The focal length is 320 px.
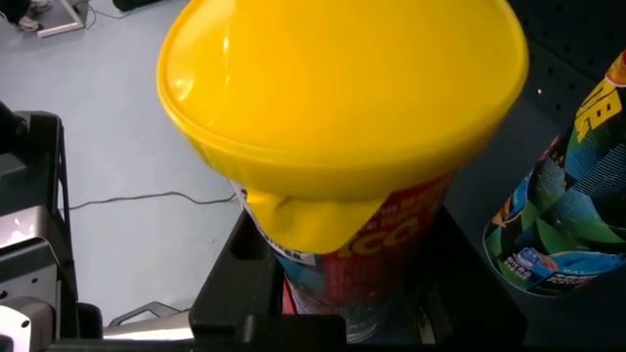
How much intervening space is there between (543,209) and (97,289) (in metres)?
1.297

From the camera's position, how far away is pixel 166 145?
1.390m

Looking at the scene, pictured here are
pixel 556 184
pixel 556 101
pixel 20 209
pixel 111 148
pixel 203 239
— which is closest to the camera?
pixel 556 184

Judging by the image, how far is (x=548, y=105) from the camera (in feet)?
1.029

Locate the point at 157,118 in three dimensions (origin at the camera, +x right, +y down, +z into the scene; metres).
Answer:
(-0.712, -0.273, 1.482)

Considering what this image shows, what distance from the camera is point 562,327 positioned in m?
0.204

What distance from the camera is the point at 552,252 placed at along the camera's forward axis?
0.181 m

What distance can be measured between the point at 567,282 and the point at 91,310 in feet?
1.703

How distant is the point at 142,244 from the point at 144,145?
0.471 m

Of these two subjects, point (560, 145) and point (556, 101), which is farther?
point (556, 101)

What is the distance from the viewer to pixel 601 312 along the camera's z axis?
0.207 m

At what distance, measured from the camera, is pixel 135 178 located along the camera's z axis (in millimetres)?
1317

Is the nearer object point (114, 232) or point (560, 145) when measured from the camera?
point (560, 145)

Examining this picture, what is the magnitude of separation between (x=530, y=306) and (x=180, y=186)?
125.2 centimetres

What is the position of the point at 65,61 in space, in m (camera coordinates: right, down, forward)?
(-1.359, -0.645, 1.763)

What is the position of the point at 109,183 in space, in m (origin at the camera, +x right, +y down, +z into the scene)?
(-0.835, 0.021, 1.321)

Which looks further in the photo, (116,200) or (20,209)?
(116,200)

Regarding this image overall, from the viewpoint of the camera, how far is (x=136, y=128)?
145.8cm

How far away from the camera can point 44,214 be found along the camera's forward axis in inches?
15.80

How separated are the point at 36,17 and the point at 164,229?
1.656 m

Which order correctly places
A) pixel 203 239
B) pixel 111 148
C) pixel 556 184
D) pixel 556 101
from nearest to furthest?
pixel 556 184
pixel 556 101
pixel 203 239
pixel 111 148

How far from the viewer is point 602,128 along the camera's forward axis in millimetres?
141

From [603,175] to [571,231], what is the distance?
0.037 metres
